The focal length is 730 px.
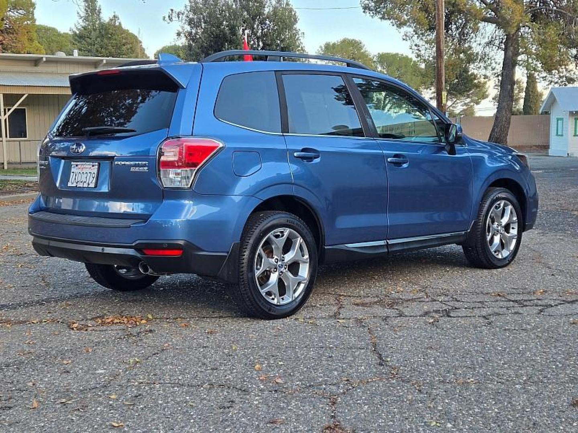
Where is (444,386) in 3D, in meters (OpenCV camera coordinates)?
(0.80, 0.88, 3.79)

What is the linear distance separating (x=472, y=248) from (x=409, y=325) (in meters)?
2.12

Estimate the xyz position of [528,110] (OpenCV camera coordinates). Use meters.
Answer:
(19.66, -8.70, 60.19)

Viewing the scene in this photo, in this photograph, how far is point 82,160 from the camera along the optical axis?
5.07m

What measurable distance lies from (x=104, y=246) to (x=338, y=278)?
8.17 ft

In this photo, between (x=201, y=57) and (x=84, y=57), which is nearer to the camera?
(x=84, y=57)

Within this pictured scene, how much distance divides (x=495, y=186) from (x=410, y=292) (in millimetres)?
1771

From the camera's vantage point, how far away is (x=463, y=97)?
77.9m

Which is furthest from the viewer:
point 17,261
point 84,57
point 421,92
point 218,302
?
point 421,92

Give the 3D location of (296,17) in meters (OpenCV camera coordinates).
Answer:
(0.43, -10.83, 39.84)

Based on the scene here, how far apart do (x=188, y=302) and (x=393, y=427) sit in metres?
2.72

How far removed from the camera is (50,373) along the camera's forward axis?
158 inches

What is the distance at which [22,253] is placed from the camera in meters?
8.12

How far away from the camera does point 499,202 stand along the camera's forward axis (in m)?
6.97

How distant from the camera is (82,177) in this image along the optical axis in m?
5.07

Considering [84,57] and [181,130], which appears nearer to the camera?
[181,130]

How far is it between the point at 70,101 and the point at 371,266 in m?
3.22

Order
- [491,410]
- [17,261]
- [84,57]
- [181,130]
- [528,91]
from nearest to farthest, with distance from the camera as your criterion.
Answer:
[491,410] → [181,130] → [17,261] → [84,57] → [528,91]

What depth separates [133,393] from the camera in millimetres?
3697

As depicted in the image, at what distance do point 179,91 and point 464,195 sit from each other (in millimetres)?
2951

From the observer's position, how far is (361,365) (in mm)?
4129

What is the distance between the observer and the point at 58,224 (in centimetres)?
511

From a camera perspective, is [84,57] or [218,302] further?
[84,57]
